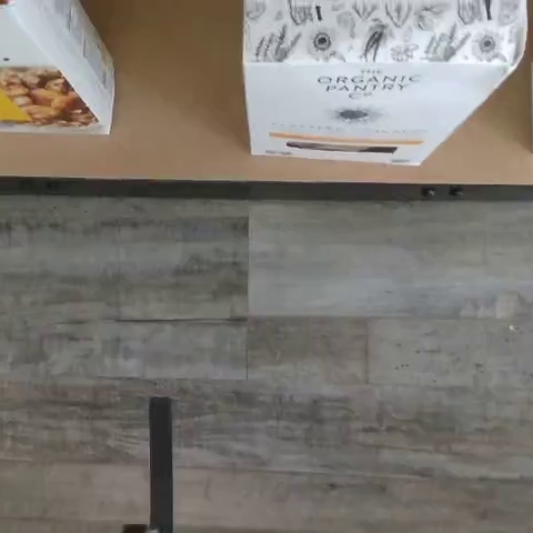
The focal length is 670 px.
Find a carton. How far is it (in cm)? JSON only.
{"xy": [353, 80], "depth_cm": 32.1}
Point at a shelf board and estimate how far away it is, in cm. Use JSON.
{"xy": [181, 117], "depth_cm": 49.2}
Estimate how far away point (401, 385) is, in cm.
53.8
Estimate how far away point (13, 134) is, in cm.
50.2
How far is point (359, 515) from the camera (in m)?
0.535
